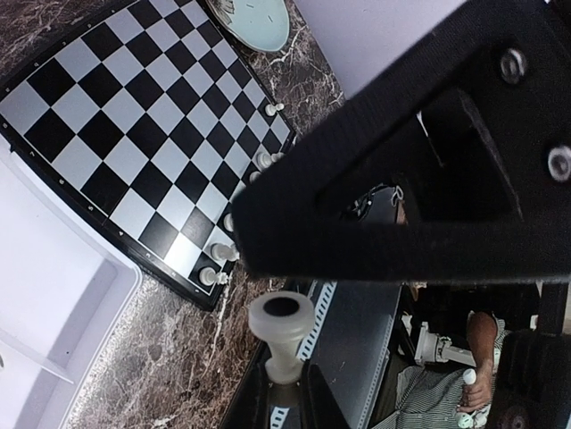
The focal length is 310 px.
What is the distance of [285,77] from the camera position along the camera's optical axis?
458mm

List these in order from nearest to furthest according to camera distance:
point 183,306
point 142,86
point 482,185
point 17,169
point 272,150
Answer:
1. point 482,185
2. point 17,169
3. point 142,86
4. point 183,306
5. point 272,150

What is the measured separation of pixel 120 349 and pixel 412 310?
3.064 feet

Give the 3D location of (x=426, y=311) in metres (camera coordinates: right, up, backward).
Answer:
(0.542, -0.349, -0.996)

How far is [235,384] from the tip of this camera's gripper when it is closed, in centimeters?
28.5

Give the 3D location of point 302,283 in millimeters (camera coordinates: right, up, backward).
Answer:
(36, -101, -447)

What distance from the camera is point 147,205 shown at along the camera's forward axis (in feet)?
0.816

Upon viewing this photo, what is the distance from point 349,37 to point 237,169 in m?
0.474

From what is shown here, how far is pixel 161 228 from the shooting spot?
258 mm

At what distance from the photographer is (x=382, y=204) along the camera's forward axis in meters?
0.746

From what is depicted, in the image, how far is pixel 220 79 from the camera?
32.4 centimetres

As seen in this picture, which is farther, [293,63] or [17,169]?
[293,63]

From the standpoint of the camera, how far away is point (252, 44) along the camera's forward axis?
370 mm

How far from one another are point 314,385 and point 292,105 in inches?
17.61

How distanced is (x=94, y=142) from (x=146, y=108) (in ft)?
0.204

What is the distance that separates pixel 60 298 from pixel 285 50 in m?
0.473

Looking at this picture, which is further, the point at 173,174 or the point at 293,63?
the point at 293,63

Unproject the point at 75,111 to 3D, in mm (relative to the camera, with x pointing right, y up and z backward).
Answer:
(-160, 83, -197)

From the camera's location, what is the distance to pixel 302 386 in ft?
0.250

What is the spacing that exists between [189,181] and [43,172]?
0.139 meters

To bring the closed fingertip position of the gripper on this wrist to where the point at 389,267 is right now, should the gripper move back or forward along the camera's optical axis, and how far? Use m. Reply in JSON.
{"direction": "back", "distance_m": 0.045}

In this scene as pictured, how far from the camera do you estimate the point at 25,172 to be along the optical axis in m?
0.149

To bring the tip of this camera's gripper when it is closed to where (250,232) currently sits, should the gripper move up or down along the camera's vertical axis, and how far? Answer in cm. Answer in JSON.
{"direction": "up", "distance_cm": 5.1}

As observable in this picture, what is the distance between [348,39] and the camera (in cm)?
59.7

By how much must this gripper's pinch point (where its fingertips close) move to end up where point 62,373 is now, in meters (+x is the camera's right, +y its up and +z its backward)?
(-0.160, -0.060, -0.072)

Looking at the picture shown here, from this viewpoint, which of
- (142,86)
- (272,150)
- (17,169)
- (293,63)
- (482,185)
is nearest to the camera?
(482,185)

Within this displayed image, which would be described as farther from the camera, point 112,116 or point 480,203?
point 112,116
